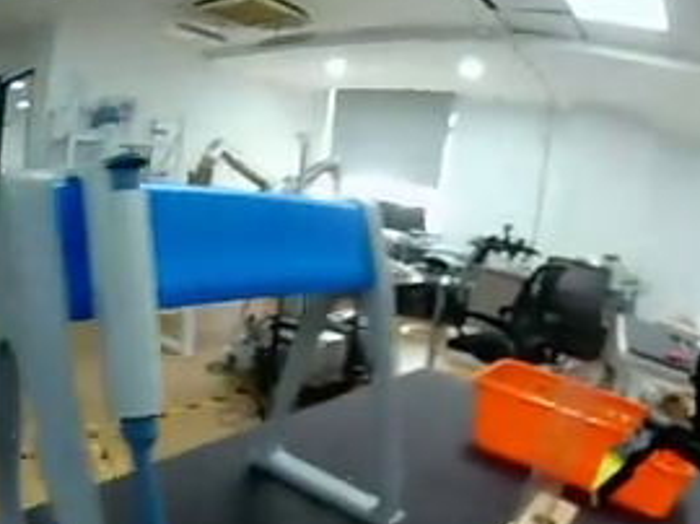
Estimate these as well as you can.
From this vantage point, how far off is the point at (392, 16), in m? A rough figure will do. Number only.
4.09
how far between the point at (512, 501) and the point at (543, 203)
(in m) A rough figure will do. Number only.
5.18
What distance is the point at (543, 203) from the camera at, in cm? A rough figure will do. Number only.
531
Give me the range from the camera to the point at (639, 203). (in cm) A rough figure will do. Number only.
476
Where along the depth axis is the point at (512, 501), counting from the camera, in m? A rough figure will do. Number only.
0.52
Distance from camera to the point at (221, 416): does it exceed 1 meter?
Yep.
